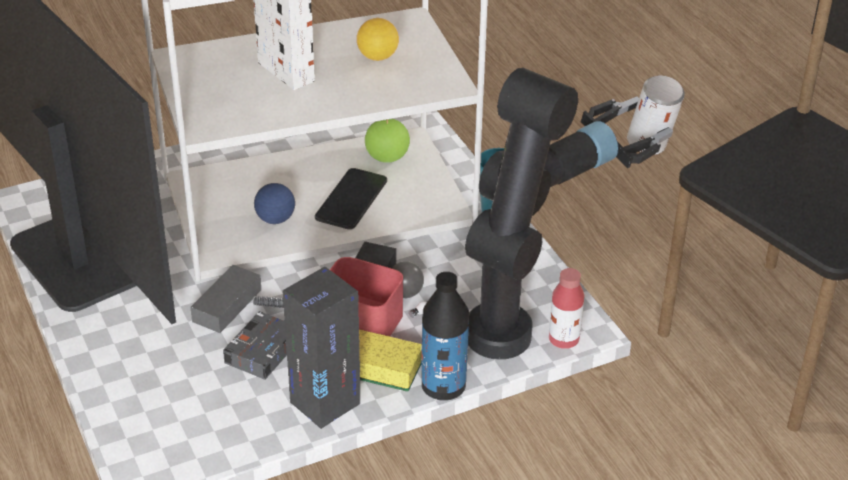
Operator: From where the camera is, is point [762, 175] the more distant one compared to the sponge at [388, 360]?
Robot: yes
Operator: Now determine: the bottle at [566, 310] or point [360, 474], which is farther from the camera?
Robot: point [360, 474]
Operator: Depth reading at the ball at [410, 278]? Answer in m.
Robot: 2.24 metres
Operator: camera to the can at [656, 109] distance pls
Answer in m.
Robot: 2.31 metres
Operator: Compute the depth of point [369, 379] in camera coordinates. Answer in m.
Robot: 2.13 metres
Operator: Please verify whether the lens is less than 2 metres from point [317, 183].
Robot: no
